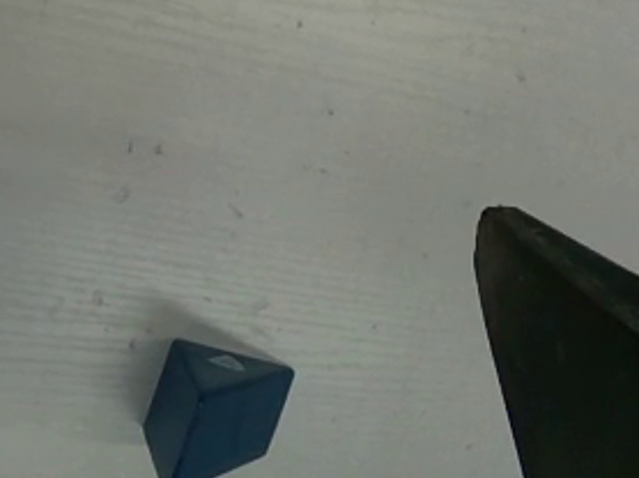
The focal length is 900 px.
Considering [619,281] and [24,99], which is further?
[24,99]

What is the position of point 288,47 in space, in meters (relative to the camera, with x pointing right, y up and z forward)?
(-0.009, 0.056, 0.257)

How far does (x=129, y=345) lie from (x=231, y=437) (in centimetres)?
3.9

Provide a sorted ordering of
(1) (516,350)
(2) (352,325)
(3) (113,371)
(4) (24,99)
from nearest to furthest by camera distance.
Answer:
1. (1) (516,350)
2. (4) (24,99)
3. (3) (113,371)
4. (2) (352,325)

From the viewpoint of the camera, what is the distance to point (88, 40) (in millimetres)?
238

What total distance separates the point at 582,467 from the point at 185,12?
0.173m

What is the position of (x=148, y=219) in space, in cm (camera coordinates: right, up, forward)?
(-4.9, 0.6, 25.6)

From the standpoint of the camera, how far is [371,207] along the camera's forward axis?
0.278 metres

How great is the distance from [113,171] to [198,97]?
0.032m

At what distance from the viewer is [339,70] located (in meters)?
0.263

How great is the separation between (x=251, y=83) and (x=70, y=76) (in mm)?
52

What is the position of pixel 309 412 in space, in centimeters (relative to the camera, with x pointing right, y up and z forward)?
(-0.4, -5.3, 29.0)

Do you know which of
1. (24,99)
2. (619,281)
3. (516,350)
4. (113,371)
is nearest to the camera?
(619,281)

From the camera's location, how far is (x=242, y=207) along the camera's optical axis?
10.43 inches

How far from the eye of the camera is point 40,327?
254 millimetres

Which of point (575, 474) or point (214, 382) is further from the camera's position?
point (214, 382)

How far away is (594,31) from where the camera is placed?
288 millimetres

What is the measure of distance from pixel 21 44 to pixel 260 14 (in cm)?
6.8

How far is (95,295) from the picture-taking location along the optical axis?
257 millimetres

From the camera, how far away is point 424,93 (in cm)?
27.5

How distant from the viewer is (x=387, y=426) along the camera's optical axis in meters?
0.300

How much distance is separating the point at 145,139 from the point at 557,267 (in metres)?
0.157
